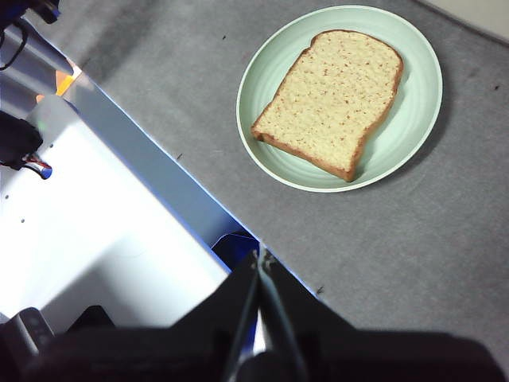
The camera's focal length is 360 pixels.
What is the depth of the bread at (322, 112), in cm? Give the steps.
True size ≈ 14.5 cm
Opposite edges: (300, 157), (363, 34)
Size in the image = sqrt((363 - 300)^2 + (157 - 34)^2) = 138 px
Distance from the camera = focal length * true size / size in the image = 360 * 14.5 / 138 = 37.8 cm
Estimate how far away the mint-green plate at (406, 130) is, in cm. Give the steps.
True size ≈ 19.8 cm
Opposite edges: (245, 145), (434, 51)
Size in the image = sqrt((434 - 245)^2 + (145 - 51)^2) = 211 px
Distance from the camera = focal length * true size / size in the image = 360 * 19.8 / 211 = 33.8 cm
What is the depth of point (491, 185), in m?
0.315
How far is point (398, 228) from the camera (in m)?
0.331
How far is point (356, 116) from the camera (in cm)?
34.5
